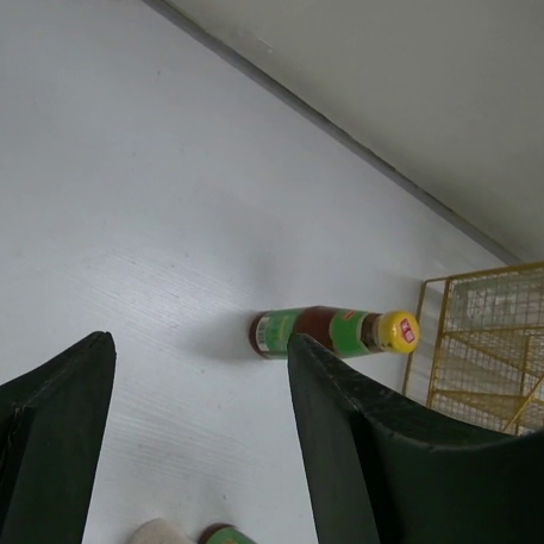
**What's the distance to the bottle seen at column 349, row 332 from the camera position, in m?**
0.38 meters

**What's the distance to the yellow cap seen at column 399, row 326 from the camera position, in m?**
0.34 meters

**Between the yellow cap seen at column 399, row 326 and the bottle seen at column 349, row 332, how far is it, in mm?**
43 millimeters

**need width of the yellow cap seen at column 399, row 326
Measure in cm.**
3 centimeters

